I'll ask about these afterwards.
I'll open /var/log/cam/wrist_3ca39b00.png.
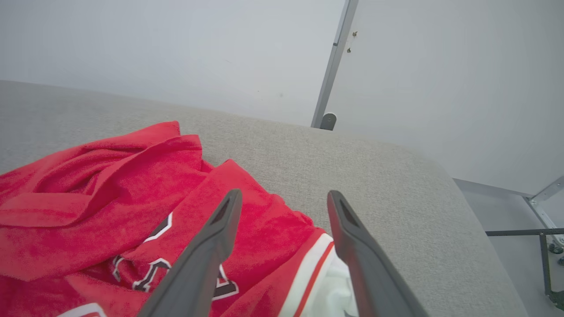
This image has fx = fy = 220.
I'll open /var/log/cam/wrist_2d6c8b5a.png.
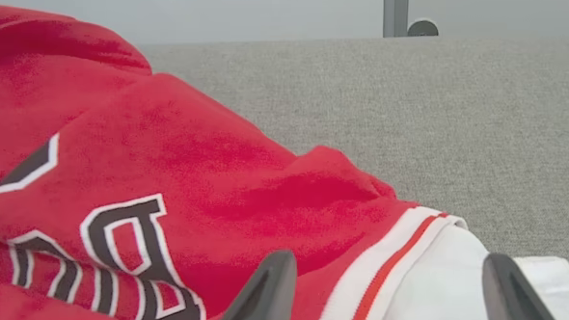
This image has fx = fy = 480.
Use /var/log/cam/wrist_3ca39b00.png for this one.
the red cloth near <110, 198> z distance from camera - 16.7 cm
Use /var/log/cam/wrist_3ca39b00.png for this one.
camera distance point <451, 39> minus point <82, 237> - 33.7 cm
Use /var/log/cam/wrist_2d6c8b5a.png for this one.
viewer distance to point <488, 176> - 23.2 cm
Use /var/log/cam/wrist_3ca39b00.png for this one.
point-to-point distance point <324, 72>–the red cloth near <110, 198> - 52.0 cm
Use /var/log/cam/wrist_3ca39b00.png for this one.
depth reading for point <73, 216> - 15.7 cm
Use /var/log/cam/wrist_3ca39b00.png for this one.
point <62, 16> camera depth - 49.9 cm
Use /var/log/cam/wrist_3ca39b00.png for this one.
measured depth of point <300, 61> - 53.7 cm
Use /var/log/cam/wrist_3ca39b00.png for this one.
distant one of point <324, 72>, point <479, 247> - point <324, 72>
